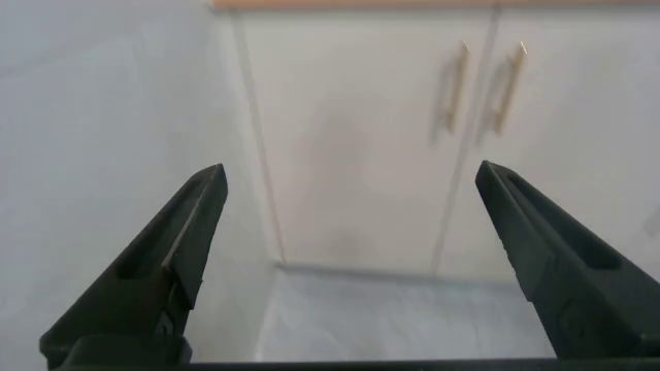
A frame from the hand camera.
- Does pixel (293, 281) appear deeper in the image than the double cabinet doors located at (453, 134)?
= yes
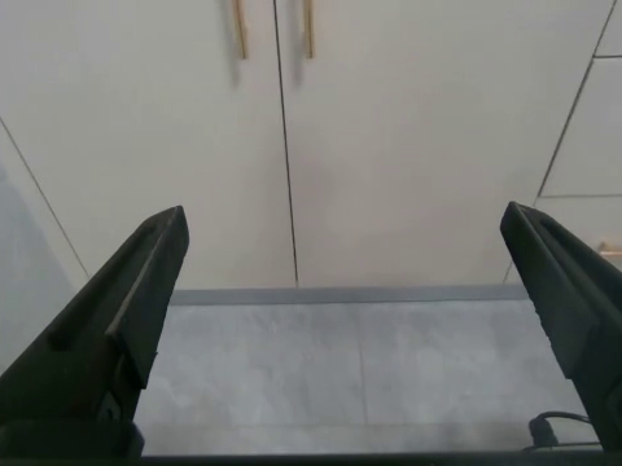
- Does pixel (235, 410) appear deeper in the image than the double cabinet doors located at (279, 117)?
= yes
